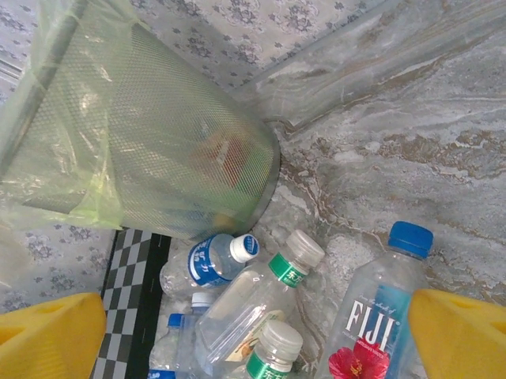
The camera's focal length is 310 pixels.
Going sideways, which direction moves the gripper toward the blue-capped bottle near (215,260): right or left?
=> Left.
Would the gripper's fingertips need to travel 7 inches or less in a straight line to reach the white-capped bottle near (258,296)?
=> No.
